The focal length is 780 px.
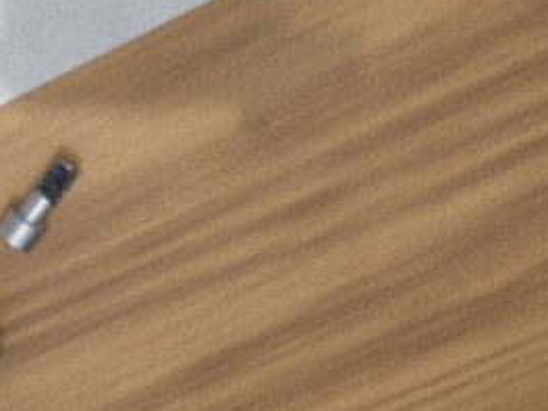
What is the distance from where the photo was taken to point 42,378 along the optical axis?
0.921 feet

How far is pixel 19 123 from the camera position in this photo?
0.808ft

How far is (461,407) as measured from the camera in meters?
0.330

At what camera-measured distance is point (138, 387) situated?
0.292m

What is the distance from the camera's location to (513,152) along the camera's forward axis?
29.2 cm
